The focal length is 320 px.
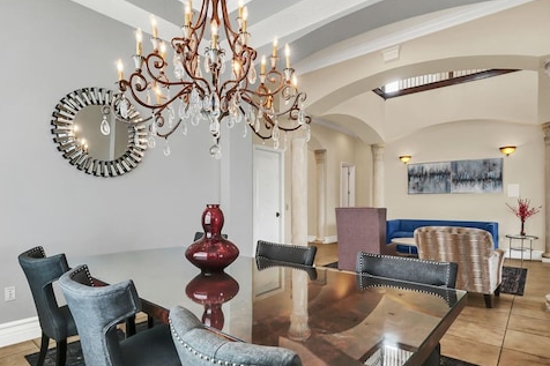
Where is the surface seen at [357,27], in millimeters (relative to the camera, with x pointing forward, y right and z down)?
(2980, 733, -1372)

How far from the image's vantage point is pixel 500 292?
12.7 ft

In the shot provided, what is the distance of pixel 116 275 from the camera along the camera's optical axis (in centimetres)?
180

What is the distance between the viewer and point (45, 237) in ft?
8.67

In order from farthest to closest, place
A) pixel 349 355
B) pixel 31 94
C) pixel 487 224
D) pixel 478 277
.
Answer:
pixel 487 224
pixel 478 277
pixel 31 94
pixel 349 355

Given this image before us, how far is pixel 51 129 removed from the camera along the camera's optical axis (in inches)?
108

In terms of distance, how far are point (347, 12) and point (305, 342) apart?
2682 millimetres

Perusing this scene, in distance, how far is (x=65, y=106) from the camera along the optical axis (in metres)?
2.83

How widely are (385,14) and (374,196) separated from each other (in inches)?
234

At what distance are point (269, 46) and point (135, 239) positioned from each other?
236cm

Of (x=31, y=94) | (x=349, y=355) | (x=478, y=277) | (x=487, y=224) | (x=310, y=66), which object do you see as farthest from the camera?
(x=487, y=224)

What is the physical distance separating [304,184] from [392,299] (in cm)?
495

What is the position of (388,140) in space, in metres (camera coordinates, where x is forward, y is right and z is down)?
(7.83, 2.71, -0.99)

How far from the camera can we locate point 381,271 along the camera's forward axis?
1793mm

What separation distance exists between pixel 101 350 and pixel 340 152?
26.5 feet

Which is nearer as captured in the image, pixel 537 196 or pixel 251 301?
pixel 251 301

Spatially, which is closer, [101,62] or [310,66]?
[101,62]

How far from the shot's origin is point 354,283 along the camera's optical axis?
1.64 metres

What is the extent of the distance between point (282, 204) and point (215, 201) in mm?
2156

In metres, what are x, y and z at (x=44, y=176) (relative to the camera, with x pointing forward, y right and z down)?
(2.69, -1.91, -0.05)

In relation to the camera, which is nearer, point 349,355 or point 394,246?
point 349,355

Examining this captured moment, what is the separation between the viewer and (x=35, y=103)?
8.78ft

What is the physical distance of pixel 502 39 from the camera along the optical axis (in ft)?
12.5
